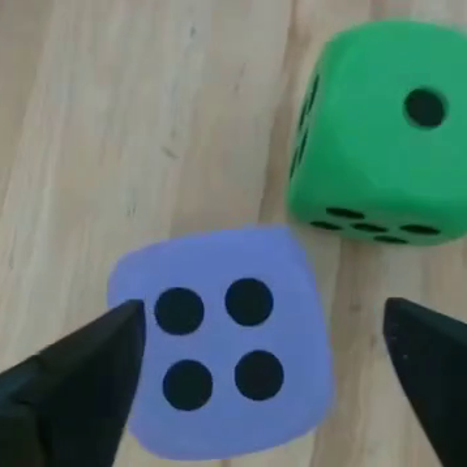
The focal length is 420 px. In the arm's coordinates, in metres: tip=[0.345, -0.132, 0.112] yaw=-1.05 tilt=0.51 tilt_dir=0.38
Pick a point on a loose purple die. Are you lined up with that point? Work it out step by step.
Loose purple die: pixel (222, 342)
Where the gripper would land: (247, 311)
Error right in the image ~ -0.008 m
Error up in the image ~ -0.010 m
Image right, in the arm's axes = (cos(yaw), sin(yaw)) = (cos(-1.05), sin(-1.05)) = (0.498, -0.867)
Image up, in the arm's axes = (-sin(yaw), cos(yaw)) = (0.867, 0.498)
Move = error right * image right + error up * image up = -0.008 * (0.498, -0.867) + (-0.010) * (0.867, 0.498) = (-0.013, 0.002) m
Goal = tip + move = (0.345, -0.132) + (-0.013, 0.002) = (0.332, -0.130) m
Length of the move = sqrt((-0.013)**2 + 0.002**2) = 0.013 m
Lined up (within 0.02 m)? 0.013 < 0.02, so yes
